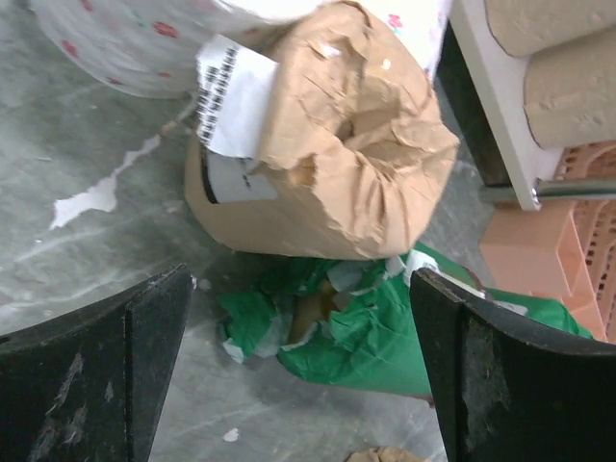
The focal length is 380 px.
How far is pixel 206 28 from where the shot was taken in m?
0.138

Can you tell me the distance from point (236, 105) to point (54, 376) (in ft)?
0.327

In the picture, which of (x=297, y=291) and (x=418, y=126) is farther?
(x=297, y=291)

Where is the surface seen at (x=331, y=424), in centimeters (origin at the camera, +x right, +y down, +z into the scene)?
(1.4, 16.5, 31.6)

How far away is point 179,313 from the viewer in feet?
0.432

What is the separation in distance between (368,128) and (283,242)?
0.219ft

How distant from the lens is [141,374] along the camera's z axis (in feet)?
0.333

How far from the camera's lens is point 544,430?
7.0 centimetres

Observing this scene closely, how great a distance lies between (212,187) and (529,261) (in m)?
0.402

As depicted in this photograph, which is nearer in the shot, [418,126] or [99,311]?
[99,311]

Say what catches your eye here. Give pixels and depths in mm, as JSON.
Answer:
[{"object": "label", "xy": [234, 101], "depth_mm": 135}, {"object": "green roll", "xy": [385, 327], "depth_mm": 200}]

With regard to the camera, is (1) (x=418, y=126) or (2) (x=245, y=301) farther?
(2) (x=245, y=301)

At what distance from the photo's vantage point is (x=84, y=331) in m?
0.079

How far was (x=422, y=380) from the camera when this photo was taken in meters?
0.215

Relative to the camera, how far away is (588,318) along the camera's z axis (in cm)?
53.7

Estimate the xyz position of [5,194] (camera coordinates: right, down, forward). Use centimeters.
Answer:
(-14.6, -1.6, 17.6)

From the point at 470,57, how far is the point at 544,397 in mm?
351

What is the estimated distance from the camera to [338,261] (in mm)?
235
